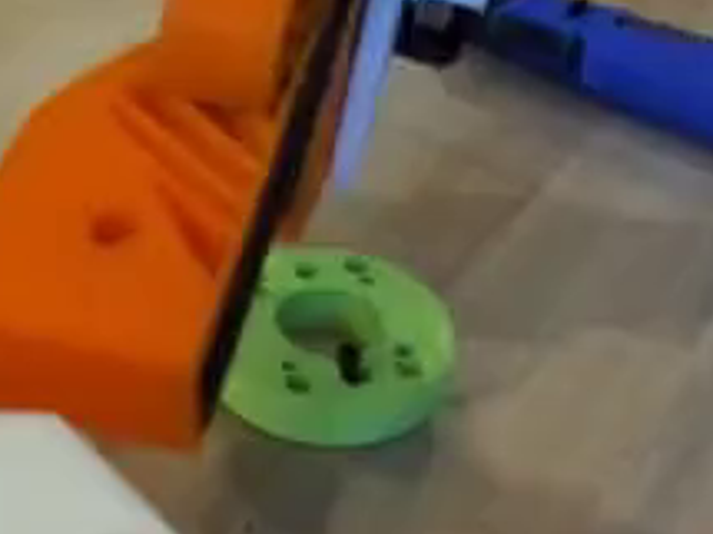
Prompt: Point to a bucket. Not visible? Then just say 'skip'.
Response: skip

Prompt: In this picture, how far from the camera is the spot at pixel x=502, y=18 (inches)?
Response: 24.2 in

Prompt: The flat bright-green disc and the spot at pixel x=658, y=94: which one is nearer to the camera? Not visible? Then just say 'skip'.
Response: the flat bright-green disc

